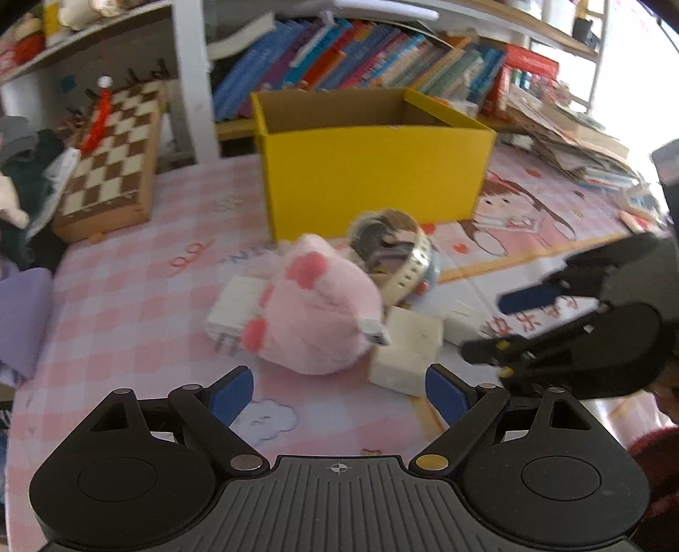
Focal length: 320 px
1. What's farther from the viewpoint: the open yellow box at pixel 373,178 or the surface at 272,62?
(1) the open yellow box at pixel 373,178
(2) the surface at 272,62
2
2. Please report the distance between the lens and the surface at 198,324.
(1) 140 millimetres
(2) 432 millimetres
(3) 246 millimetres
3
3. Check whether the distance from the camera to the folded chessboard at pixel 109,166 exceeds 170 millimetres.
(1) Yes
(2) No
1
4. What's the depth of the surface at 335,119 in this frame?
(1) 424 millimetres
(2) 212 millimetres
1
5. Between the pink plush toy at pixel 314,305 and the white cube block at pixel 408,348, which is at greater depth?
(1) the pink plush toy
(2) the white cube block
2
6. Going by depth from the camera, is the cream watch strap at pixel 408,264 the nearer one relative to the surface at 239,112?
(1) No
(2) Yes
2
